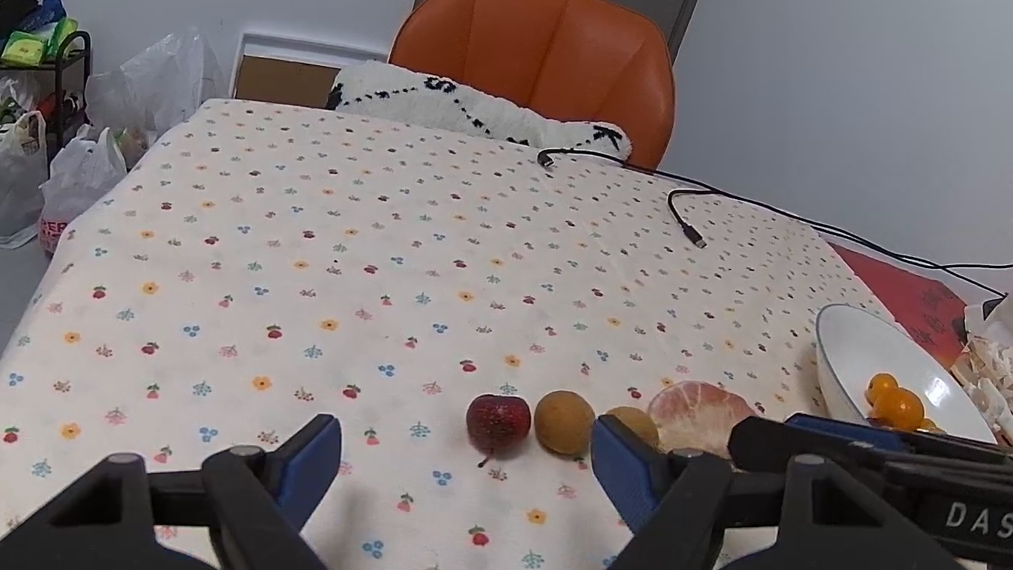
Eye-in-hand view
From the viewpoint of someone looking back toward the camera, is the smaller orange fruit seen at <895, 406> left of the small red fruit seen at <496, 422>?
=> yes
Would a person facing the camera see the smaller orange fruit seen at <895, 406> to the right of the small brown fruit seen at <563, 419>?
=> no
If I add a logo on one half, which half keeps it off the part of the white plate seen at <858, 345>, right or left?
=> left
